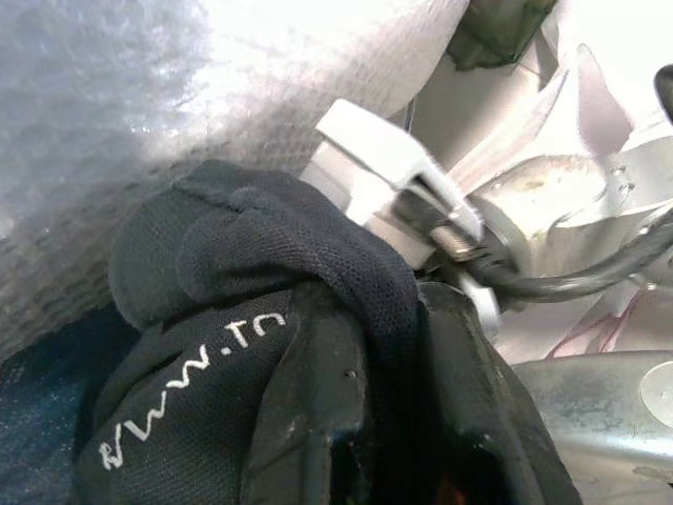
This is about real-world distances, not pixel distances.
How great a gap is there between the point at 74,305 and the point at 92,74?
0.089m

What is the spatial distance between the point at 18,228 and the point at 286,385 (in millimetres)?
88

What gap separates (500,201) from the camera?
16.5 cm

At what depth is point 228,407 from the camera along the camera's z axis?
0.091 metres

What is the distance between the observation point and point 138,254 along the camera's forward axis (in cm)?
10.9

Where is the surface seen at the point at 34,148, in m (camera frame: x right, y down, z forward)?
(-0.068, -0.024, 0.095)

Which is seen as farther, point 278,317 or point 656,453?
point 656,453

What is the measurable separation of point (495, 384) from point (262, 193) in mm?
61

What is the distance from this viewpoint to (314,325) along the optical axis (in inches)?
2.94

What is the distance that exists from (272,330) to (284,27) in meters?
0.097

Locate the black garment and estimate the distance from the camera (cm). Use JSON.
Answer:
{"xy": [264, 348], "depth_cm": 8.8}

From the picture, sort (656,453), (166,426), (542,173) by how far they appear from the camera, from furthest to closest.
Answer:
(656,453)
(542,173)
(166,426)

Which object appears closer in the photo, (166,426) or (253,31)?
(166,426)

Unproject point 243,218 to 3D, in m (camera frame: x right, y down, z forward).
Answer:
(-0.020, -0.008, 0.090)

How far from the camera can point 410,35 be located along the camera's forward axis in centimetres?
21.1

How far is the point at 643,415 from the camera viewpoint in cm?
29.1

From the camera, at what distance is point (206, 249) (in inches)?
3.72

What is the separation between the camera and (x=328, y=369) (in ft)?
0.207
